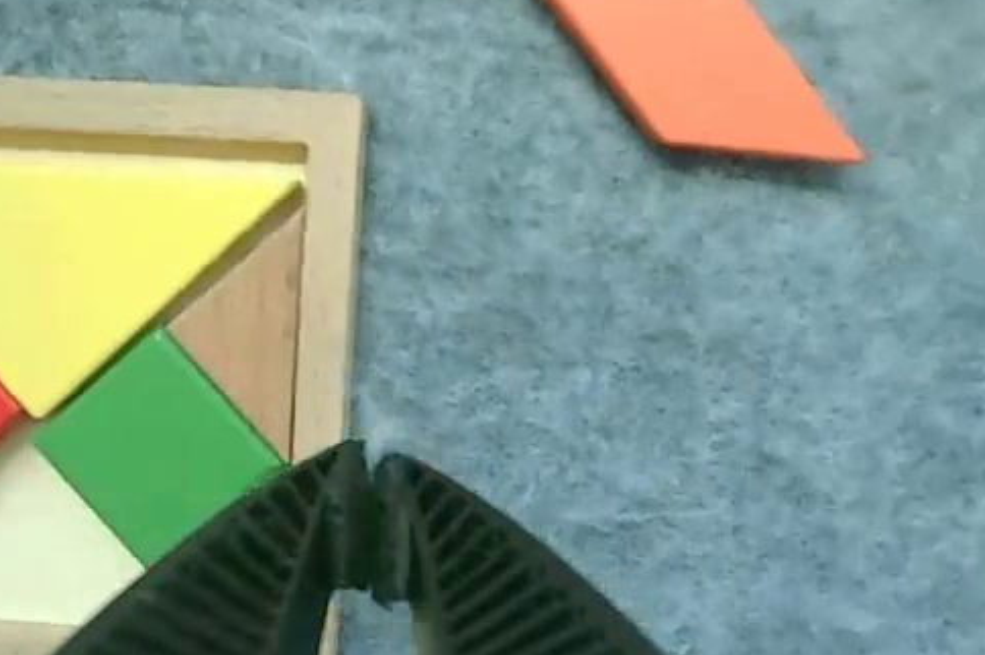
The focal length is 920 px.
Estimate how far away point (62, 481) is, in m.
0.19
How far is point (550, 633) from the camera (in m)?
0.09
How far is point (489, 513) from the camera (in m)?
0.11
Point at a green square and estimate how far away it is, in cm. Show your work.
Pixel: (157, 444)
Endpoints: (93, 509), (221, 392)
Span in the image = √((221 − 93)² + (509 − 392)²) = 173 px
True span ≈ 3.4 cm
Depth = focal length × true span / span in the image = 920 × 3.4 / 173 = 18.1 cm
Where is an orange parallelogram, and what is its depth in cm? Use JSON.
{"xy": [678, 37], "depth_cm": 15.8}
